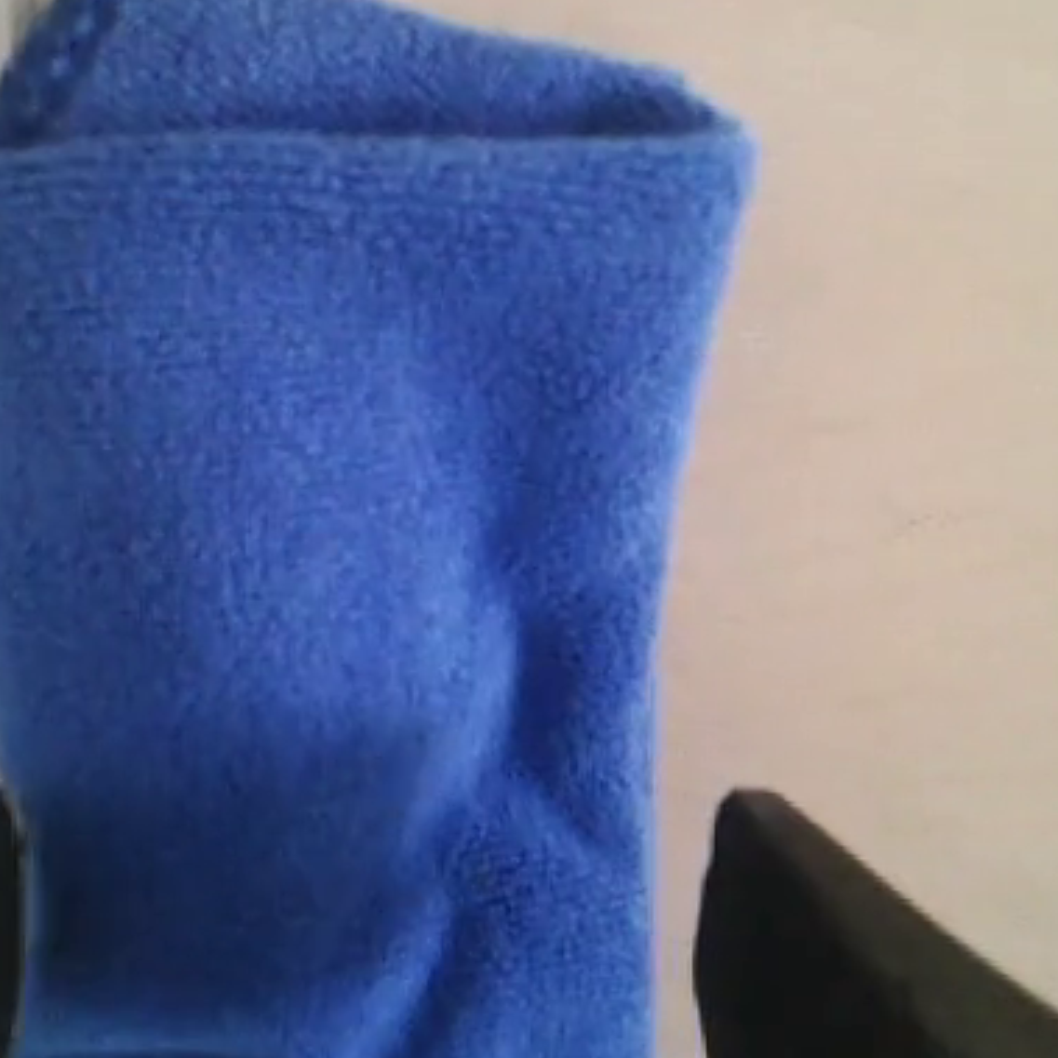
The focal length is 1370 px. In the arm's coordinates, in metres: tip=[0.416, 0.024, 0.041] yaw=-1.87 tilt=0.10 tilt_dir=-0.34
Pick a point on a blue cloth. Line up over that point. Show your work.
Blue cloth: at (328, 464)
Going straight down, the gripper lands at: (370, 820)
Error right in the image ≈ -0.005 m
Error up in the image ≈ 0.035 m
Image right, in the arm's axes = (cos(yaw), sin(yaw)) = (cos(-1.87), sin(-1.87)) = (-0.295, -0.956)
Image up, in the arm's axes = (-sin(yaw), cos(yaw)) = (0.956, -0.295)
Move = error right · image right + error up · image up = -0.005 · (-0.295, -0.956) + 0.035 · (0.956, -0.295) = (0.035, -0.006) m
New position = tip + move = (0.416, 0.024) + (0.035, -0.006) = (0.451, 0.018) m
Distance to move = √(0.035² + (-0.006)²) = 0.036 m
Already lined up (within 0.02 m)? 0.036 ≥ 0.02, so no
